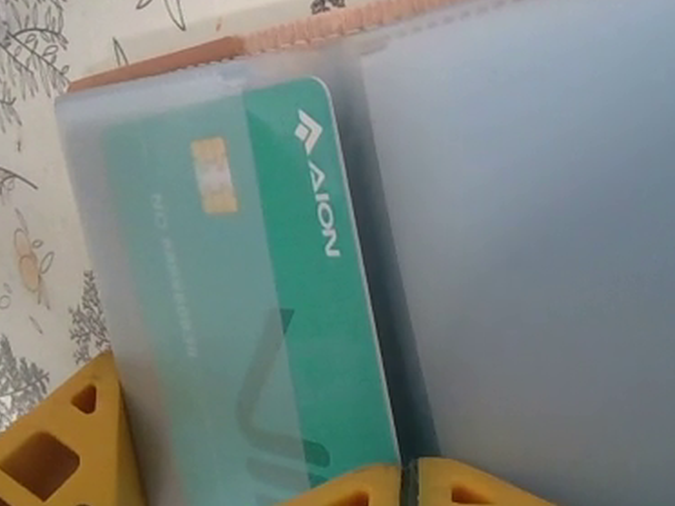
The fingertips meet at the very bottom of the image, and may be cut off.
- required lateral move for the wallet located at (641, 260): Right
